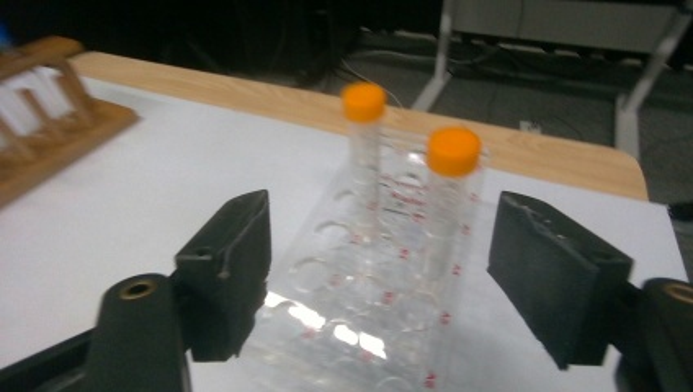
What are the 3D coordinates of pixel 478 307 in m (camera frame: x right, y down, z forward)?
(0.080, 0.068, 0.215)

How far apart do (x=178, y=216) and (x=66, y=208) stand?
105 mm

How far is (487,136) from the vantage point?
0.37 metres

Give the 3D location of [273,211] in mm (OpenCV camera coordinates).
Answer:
(-58, 13, 285)

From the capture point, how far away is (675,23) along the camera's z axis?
3.707 ft

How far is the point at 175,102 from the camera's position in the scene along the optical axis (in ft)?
1.38

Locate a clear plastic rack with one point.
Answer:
(368, 276)

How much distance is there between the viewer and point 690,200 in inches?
42.49

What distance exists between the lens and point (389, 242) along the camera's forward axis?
24.0 centimetres

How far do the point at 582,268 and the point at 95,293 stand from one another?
0.28 metres

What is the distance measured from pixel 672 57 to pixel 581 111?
606 millimetres

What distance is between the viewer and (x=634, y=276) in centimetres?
22.4

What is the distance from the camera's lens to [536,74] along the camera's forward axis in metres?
1.67

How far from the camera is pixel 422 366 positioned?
0.583 feet

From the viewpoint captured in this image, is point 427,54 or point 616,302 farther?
point 427,54

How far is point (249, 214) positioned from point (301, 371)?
14.4 centimetres

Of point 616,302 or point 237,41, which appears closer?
point 616,302

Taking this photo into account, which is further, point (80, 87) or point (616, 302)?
point (80, 87)
